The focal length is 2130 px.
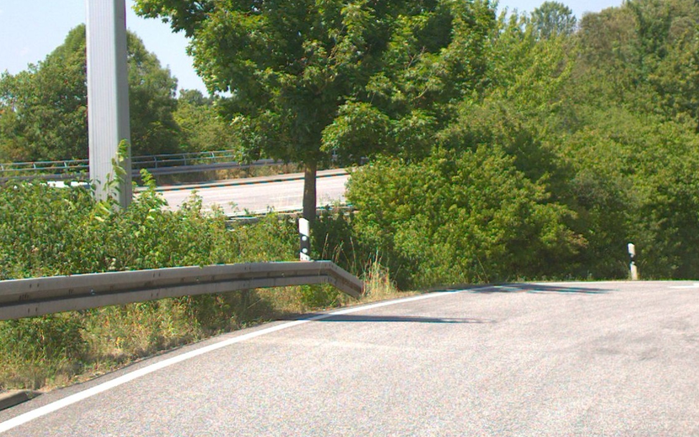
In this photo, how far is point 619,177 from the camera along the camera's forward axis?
48.0 metres

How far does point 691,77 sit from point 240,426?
51.5 metres

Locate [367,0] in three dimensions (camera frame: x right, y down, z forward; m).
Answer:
(0.29, -3.34, 32.95)

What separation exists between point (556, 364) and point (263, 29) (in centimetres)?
1420

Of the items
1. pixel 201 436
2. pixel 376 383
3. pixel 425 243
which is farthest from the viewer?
pixel 425 243

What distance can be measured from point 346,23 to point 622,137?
871 inches

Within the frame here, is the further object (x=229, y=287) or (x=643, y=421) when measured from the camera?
(x=229, y=287)

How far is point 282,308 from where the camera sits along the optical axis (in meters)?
25.5

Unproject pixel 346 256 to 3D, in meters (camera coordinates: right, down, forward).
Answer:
(-0.04, 0.60, 33.81)

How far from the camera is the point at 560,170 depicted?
46.0 m

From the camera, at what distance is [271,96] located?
113 feet

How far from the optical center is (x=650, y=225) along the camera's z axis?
50.4 m

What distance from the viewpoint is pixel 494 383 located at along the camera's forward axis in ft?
57.7

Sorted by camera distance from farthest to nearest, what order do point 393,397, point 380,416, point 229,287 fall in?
point 229,287 → point 393,397 → point 380,416

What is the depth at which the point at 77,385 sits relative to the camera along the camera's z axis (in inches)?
629

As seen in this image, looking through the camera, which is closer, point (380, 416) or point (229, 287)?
point (380, 416)

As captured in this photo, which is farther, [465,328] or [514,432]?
[465,328]

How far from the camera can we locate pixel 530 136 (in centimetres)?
4756

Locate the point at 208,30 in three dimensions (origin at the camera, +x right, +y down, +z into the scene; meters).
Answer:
(-2.35, -3.10, 35.44)

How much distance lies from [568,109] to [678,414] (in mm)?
38433

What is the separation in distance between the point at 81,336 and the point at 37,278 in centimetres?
71

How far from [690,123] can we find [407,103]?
22.5 meters

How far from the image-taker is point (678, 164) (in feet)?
175
